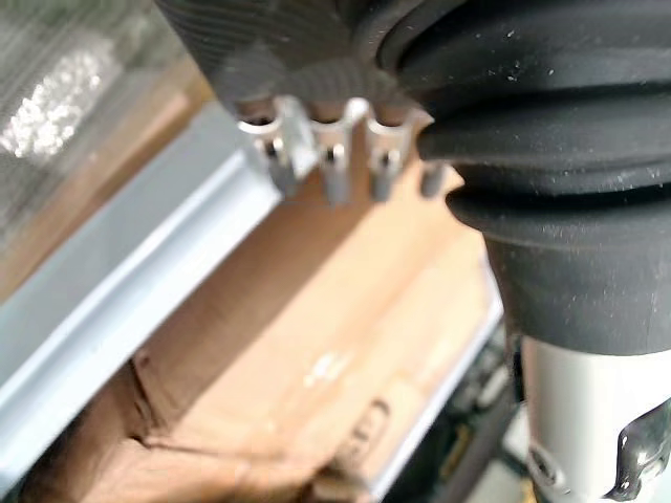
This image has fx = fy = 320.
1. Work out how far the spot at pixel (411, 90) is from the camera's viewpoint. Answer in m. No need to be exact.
0.07 metres
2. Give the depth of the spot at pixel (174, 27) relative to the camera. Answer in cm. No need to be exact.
7 centimetres
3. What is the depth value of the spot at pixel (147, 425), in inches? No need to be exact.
6 inches
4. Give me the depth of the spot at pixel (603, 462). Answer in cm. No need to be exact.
7 centimetres
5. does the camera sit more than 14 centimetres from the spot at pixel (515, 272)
Nope
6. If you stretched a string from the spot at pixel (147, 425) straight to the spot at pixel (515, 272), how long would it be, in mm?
161 millimetres
